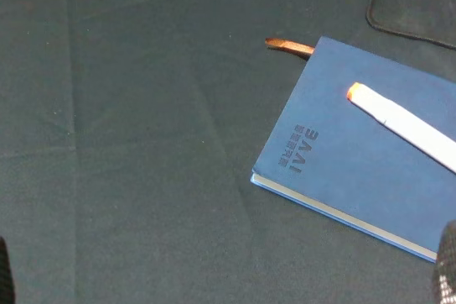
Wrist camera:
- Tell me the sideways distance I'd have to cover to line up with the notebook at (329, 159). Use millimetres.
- 93 mm to the right.
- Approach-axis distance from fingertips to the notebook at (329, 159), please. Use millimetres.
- 243 mm.
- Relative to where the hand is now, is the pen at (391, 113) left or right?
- Right.
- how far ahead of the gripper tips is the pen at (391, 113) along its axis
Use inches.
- 10.4 in.
